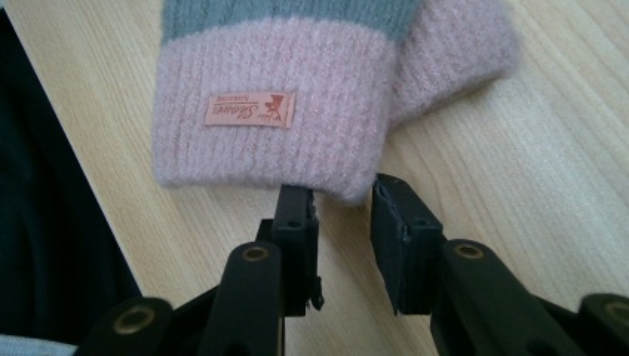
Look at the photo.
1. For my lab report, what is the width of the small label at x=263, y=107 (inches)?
0.4
